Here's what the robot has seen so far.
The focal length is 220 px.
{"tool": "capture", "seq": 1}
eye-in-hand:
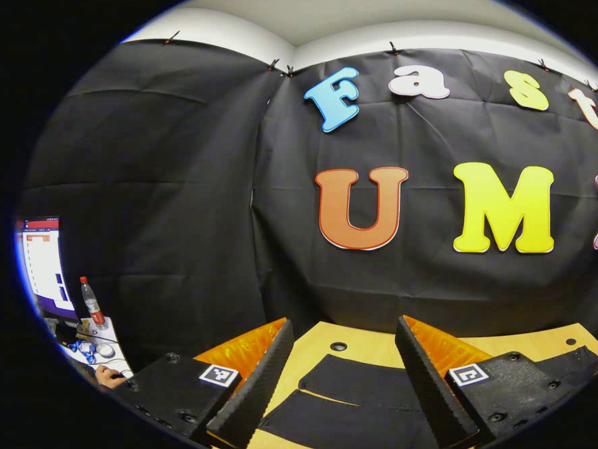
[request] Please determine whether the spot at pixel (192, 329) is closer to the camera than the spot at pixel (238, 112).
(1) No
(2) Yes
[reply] (2)
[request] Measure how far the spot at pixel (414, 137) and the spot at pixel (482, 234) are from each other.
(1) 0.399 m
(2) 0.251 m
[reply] (1)
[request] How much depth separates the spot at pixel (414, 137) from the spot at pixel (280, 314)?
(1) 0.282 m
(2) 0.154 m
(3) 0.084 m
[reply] (1)
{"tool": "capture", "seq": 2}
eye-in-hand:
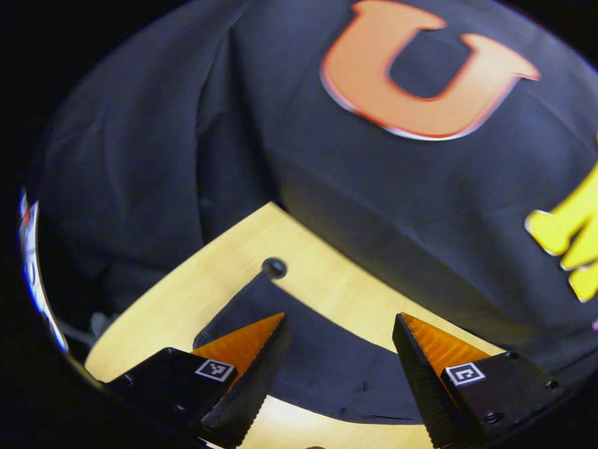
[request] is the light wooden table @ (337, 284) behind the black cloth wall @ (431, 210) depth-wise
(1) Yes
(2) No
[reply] (1)
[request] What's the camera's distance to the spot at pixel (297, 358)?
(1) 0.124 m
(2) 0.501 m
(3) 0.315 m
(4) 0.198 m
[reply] (3)
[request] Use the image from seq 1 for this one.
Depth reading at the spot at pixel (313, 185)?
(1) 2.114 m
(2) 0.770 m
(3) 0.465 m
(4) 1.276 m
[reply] (2)
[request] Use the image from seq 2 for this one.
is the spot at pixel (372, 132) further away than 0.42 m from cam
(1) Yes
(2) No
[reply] (2)
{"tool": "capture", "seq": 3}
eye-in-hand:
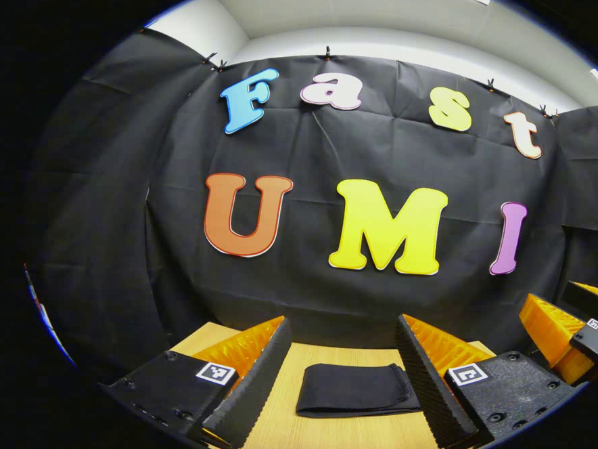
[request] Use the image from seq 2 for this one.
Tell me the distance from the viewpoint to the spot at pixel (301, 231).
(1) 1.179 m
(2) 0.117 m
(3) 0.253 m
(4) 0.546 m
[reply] (4)
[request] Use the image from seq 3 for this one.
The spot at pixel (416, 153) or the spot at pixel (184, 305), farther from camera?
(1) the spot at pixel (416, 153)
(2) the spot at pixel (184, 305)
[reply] (2)
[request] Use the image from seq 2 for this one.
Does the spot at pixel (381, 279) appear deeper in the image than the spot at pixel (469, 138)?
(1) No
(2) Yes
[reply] (2)
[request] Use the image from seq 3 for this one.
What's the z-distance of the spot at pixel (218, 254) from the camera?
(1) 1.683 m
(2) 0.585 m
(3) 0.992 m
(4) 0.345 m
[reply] (2)
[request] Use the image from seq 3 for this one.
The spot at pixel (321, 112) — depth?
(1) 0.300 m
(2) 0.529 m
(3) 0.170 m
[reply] (2)
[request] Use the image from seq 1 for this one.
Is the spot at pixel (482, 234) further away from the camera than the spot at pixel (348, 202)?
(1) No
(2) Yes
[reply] (1)
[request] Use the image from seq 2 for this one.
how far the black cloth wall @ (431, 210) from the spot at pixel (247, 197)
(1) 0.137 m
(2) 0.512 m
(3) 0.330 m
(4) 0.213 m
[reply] (2)
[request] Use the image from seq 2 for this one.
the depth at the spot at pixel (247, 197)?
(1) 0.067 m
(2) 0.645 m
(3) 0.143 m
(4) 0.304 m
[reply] (2)
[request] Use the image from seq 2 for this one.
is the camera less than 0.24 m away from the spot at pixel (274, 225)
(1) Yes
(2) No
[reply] (2)
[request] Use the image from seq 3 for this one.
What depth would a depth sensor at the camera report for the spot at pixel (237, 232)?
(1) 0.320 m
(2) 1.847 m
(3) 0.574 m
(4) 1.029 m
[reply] (3)
